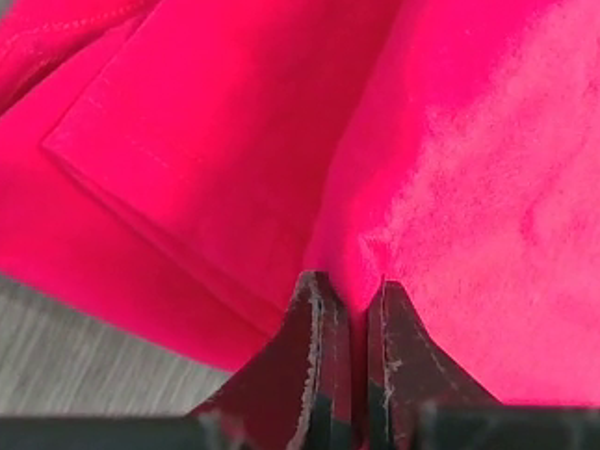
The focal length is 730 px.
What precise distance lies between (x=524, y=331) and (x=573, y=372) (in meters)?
0.03

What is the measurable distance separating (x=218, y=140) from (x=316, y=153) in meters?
0.03

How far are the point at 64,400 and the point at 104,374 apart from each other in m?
0.01

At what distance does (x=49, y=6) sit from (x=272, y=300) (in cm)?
10.1

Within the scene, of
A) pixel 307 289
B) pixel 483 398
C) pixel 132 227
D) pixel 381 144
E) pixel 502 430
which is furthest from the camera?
pixel 132 227

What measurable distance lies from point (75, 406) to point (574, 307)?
6.02 inches

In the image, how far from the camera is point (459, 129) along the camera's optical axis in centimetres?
16.0

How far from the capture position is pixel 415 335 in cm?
10.6

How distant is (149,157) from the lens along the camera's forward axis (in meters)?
0.21

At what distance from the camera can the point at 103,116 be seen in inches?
7.98

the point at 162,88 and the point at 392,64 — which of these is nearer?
the point at 392,64

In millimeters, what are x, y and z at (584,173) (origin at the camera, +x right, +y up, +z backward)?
(85, 15, -212)

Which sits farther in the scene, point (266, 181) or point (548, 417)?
point (266, 181)

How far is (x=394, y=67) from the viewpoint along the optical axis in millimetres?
164

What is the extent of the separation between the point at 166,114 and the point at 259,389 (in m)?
0.13

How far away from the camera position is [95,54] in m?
0.20

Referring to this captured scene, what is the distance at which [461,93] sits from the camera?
0.16m

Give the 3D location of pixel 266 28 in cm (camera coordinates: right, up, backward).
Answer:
(-0.9, 5.7, -21.3)

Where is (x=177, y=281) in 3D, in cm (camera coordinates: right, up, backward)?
(-3.4, -1.6, -21.2)

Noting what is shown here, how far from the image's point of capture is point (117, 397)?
22.1cm

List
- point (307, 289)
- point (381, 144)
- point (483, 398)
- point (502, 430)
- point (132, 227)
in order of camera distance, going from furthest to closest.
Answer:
1. point (132, 227)
2. point (381, 144)
3. point (307, 289)
4. point (483, 398)
5. point (502, 430)

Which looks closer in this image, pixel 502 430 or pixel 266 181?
pixel 502 430

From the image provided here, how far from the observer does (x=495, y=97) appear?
0.17m
